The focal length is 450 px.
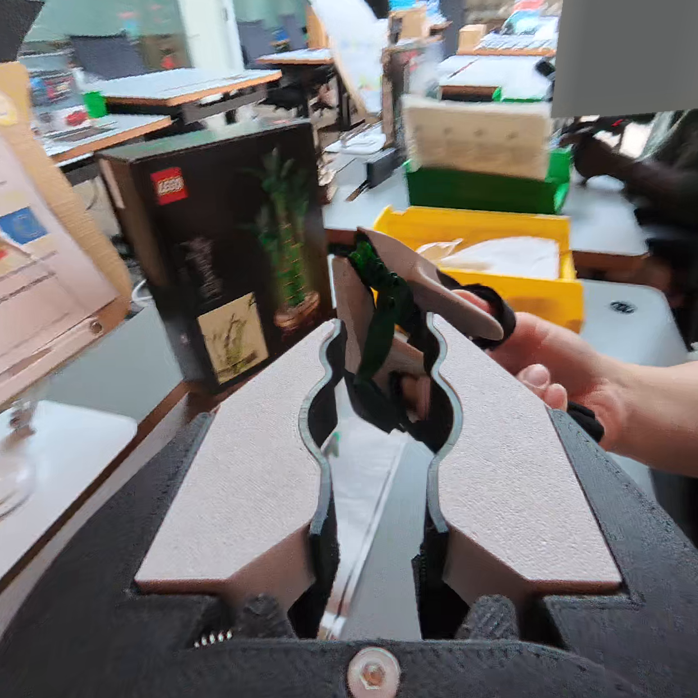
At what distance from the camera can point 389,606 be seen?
1.077ft

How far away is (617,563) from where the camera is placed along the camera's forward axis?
2.41 inches

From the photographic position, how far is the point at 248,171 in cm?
43.7

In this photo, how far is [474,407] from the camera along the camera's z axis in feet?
0.304

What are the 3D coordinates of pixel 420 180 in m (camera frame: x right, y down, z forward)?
(0.144, -0.318, 0.856)

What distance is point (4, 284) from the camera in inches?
14.62

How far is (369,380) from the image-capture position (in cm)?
20.9

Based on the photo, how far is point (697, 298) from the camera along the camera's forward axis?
3.025ft

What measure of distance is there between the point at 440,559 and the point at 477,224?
0.690m

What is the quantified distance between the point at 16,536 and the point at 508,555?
47.1cm

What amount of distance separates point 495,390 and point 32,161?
0.454m

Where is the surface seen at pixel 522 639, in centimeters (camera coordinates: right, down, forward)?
(2.6, 4.2, 6.2)

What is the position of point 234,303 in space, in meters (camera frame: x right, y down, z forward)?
(-0.112, -0.046, 0.476)

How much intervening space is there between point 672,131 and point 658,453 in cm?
97.3

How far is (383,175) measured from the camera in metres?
1.117

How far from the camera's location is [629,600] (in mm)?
57

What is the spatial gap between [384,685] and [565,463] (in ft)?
0.158
